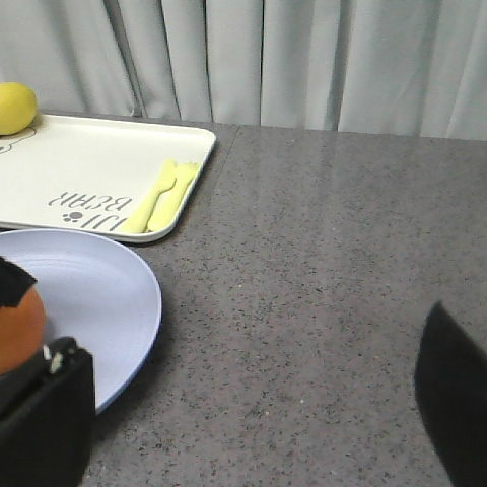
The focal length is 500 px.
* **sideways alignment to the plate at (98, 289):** Left 0.123 meters
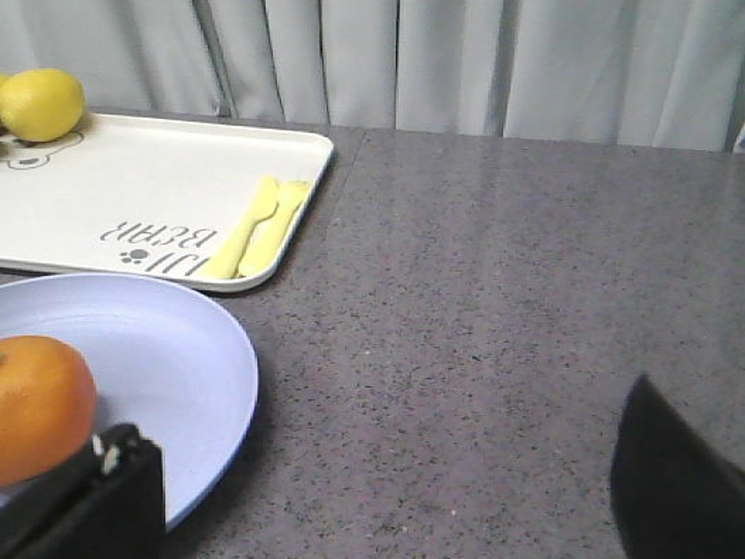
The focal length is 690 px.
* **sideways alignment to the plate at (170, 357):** Left 0.123 meters
